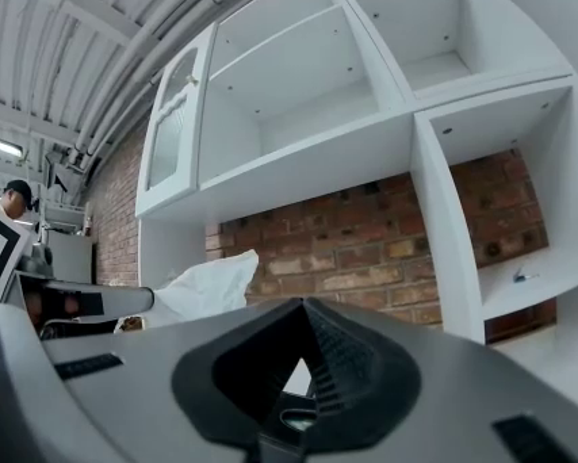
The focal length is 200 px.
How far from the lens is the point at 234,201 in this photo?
0.478m

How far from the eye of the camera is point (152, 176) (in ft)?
1.646

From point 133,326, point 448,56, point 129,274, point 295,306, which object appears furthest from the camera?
point 129,274

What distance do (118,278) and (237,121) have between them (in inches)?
63.18

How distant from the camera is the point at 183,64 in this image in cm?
55.0

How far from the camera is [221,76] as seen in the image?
427 mm

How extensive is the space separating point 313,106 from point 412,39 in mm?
331

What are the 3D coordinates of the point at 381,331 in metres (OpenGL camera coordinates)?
(0.035, -0.039, -0.073)

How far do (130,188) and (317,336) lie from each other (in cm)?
181.0

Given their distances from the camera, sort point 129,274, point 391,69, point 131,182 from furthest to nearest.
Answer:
point 131,182
point 129,274
point 391,69

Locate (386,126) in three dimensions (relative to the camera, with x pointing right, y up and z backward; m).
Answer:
(0.133, 0.140, -0.236)

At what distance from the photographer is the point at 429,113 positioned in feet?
0.639

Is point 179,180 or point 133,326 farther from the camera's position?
point 133,326

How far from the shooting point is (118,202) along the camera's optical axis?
1507mm

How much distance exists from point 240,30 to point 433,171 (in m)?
0.788

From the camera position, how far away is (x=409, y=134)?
0.840ft

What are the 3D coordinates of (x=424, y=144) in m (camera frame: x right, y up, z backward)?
(0.171, 0.106, -0.211)

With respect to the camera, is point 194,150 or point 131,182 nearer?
point 194,150

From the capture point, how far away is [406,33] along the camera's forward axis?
303 millimetres

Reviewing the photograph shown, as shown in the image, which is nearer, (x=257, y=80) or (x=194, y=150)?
(x=194, y=150)

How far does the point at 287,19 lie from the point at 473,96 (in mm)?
689

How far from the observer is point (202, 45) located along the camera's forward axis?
47.0 centimetres

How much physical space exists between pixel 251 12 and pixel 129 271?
1605 millimetres
